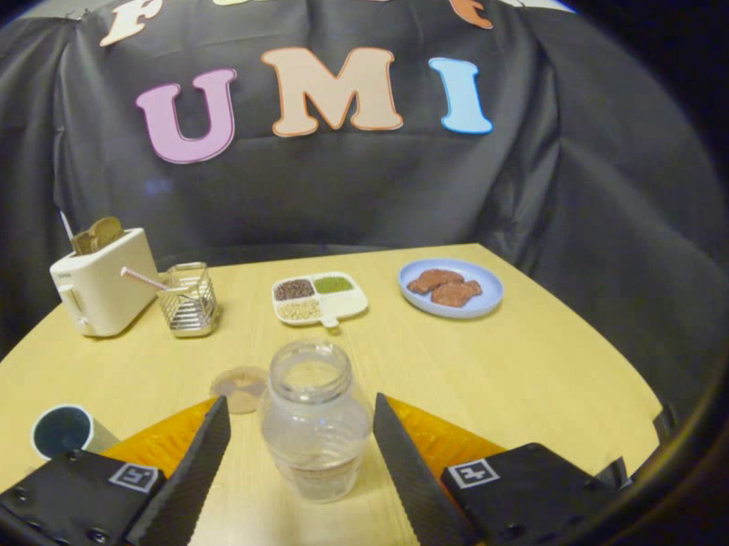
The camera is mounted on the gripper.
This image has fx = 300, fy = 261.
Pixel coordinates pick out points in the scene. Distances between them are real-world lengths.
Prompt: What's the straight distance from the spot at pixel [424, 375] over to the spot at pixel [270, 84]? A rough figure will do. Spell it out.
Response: eighty-one centimetres

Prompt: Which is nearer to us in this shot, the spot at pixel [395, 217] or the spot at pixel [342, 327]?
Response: the spot at pixel [342, 327]

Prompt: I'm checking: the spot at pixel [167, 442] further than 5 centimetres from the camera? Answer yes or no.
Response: yes

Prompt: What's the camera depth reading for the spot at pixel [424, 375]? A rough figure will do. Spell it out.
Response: thirty-four centimetres

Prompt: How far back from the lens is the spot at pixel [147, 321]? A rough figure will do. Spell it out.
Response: forty-three centimetres

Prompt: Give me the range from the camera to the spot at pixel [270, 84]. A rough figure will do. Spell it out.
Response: sixty centimetres

